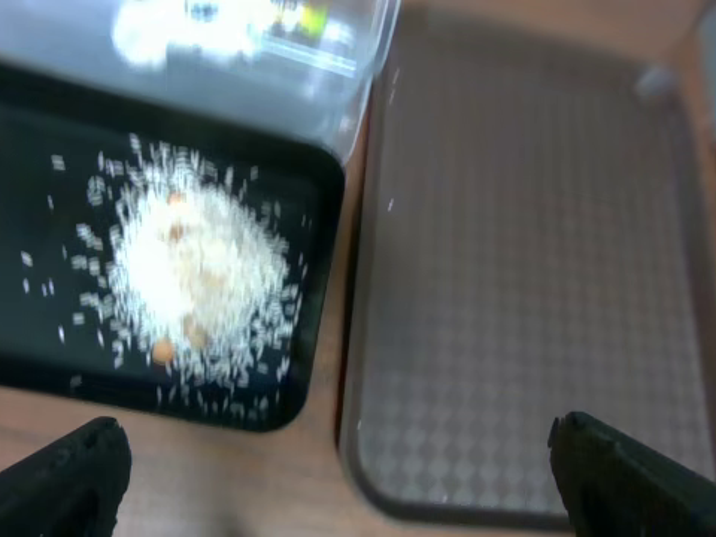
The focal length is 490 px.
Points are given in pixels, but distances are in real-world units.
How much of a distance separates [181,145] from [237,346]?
14.6 centimetres

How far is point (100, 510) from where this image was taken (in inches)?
3.28

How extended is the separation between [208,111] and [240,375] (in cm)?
18.5

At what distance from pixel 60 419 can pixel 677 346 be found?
442 millimetres

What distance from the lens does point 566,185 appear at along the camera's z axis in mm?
412

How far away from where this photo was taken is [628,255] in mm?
407

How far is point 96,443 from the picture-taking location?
3.22 inches

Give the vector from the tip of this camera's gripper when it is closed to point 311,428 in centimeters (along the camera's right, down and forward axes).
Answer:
(-2.5, 6.8, 21.0)

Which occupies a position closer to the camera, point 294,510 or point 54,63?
point 294,510

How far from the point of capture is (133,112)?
312 millimetres

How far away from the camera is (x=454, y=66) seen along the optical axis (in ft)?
1.383

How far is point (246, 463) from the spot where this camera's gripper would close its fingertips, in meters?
0.221

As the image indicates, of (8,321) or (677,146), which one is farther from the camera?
(677,146)

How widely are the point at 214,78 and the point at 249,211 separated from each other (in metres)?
0.088

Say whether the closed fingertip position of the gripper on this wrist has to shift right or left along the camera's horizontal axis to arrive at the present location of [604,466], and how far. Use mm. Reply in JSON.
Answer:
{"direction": "right", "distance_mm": 45}

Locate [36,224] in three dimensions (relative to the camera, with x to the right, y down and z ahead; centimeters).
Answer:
(-20.5, -2.8, 29.7)

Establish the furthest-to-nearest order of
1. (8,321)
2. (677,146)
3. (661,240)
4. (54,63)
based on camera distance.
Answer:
(677,146) → (661,240) → (54,63) → (8,321)

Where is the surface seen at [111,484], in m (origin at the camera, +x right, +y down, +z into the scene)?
(-0.046, 0.040, 0.087)

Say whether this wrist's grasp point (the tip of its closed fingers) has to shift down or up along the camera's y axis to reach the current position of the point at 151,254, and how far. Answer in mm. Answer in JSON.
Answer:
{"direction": "up", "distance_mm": 43}

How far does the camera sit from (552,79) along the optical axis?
445 mm

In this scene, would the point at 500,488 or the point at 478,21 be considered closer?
the point at 500,488

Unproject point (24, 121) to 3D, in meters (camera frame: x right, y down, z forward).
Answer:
(-0.226, -0.099, 0.315)

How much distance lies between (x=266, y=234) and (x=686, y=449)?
345mm

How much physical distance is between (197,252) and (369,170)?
140mm

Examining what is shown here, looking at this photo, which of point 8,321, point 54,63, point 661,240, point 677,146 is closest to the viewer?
point 8,321

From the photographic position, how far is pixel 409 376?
329 mm

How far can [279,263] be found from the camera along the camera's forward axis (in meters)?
0.329
